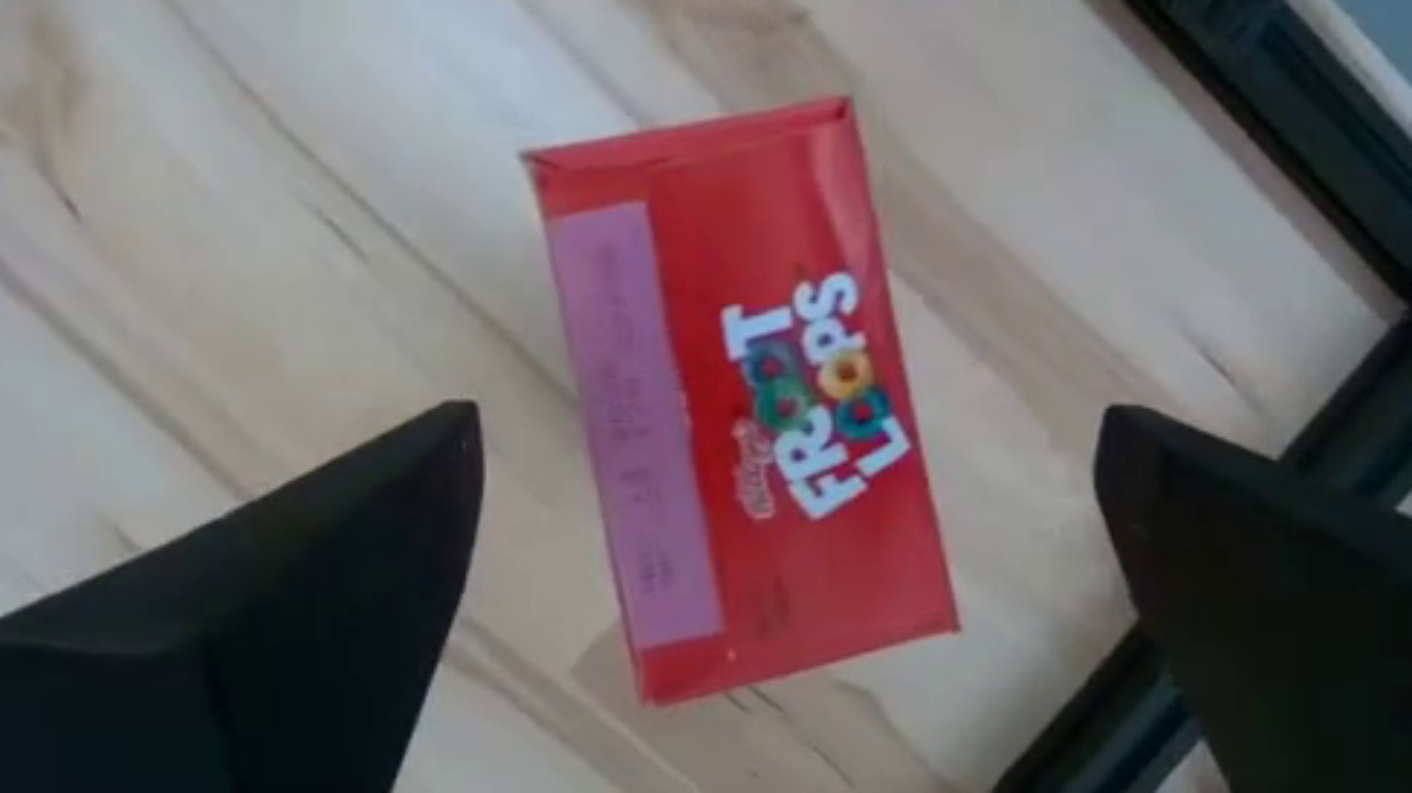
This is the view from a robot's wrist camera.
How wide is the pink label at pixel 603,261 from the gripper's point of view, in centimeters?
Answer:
1.2 centimeters
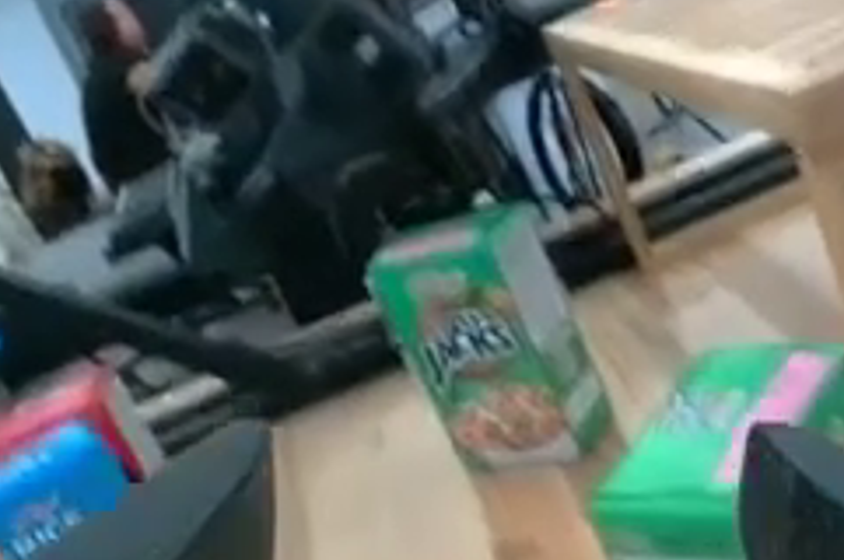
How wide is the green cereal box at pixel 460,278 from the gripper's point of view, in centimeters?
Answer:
8.5 centimeters
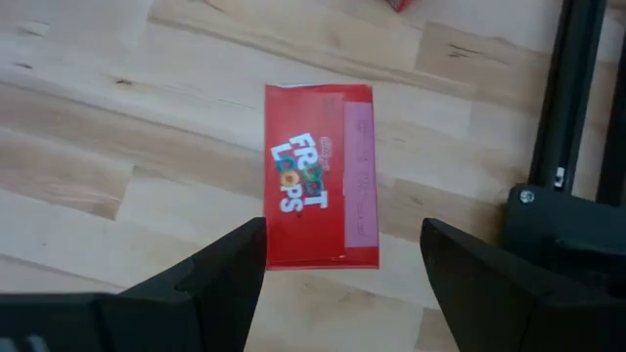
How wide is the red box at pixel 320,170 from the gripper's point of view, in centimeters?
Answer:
4.1 centimeters
